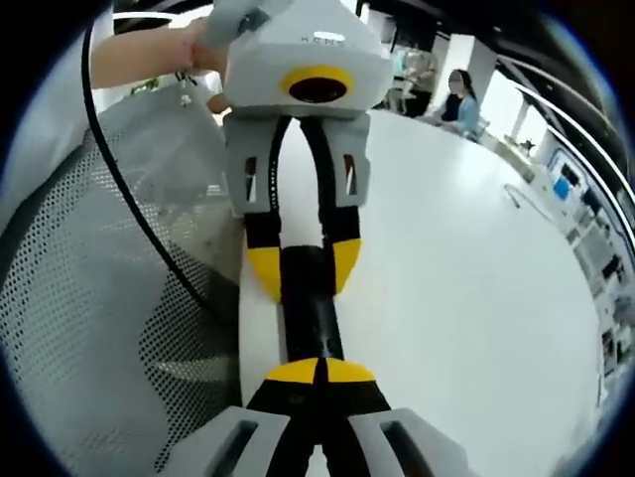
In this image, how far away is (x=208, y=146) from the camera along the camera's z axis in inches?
7.14

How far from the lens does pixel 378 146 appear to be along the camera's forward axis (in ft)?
1.17

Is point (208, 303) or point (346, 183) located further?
point (208, 303)

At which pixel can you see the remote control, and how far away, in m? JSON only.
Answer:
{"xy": [306, 303], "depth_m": 0.141}

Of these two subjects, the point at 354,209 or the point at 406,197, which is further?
the point at 406,197

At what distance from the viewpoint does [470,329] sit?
0.519ft

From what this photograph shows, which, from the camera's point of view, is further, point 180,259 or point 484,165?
point 484,165

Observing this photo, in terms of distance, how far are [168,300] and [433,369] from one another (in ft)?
0.71

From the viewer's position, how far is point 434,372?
0.13 m

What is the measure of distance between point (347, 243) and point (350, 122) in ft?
0.26

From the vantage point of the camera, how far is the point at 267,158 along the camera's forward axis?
0.356ft

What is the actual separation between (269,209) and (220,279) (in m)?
0.10

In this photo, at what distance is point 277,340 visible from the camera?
14.1 centimetres

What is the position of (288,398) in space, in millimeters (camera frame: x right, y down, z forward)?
(-11, 51, 63)

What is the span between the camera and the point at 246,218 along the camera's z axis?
4.72 inches

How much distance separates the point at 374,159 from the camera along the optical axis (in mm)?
316

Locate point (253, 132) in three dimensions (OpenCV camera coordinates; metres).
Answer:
(-0.036, -0.070, 0.099)

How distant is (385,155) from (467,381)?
0.36 metres
